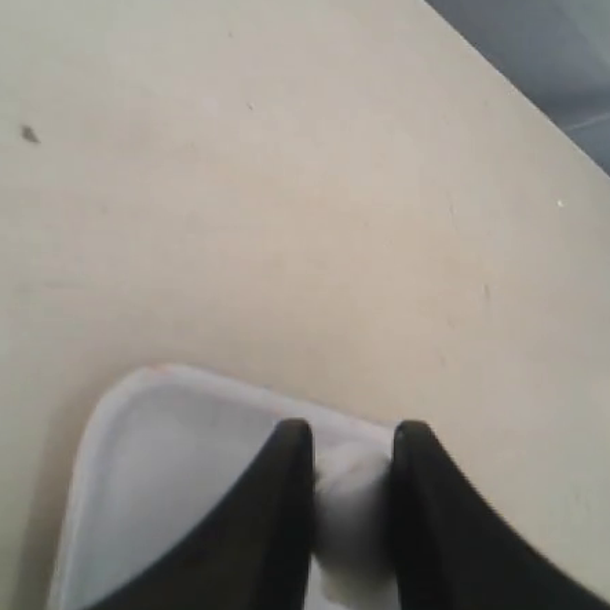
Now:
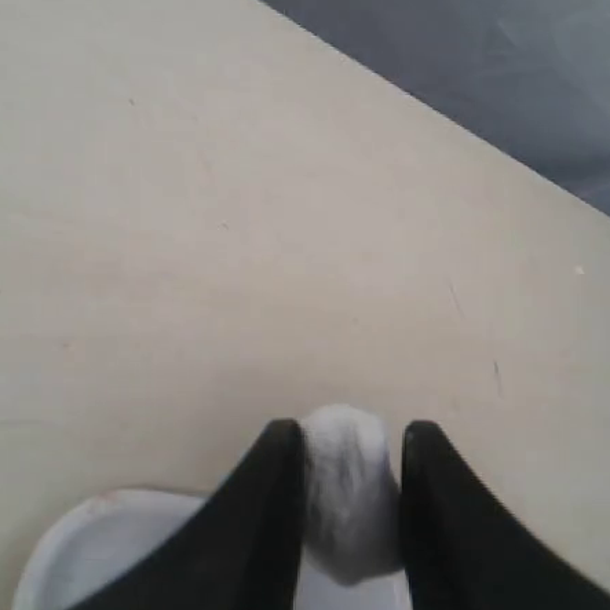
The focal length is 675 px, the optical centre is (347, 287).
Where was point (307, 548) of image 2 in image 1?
on the gripper
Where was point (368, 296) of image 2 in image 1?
[381, 205]
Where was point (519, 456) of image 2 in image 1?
[501, 375]
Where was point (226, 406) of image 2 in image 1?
[253, 293]
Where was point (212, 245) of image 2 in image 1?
[244, 130]
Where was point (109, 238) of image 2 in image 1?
[149, 107]
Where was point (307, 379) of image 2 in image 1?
[325, 277]
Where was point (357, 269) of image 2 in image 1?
[372, 176]
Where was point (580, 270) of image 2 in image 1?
[563, 207]
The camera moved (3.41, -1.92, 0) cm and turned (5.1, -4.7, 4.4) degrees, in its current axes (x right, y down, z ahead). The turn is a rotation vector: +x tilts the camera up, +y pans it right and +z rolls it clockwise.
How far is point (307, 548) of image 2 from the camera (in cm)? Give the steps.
Match in image 1: it moves with the camera, so can't triangulate
Depth by eye ≈ 11.5 cm
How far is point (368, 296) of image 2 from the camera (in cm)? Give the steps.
Match in image 1: (381, 205)
Lens distortion: small
Without the rotation = (381, 205) rotated by (-5.1, 4.7, -4.4) degrees = (432, 261)
Shift in x = 432 − 368 = 64 px
Pixels from centre = 432 − 347 = 85 px
Depth = (focal length × move right − pixels from centre × move ahead) ÷ shift = (675 × 3.41 − 85 × 0) ÷ 64 = (2301.75 − 0) ÷ 64 = 2301.75 ÷ 64 = 36.0 cm
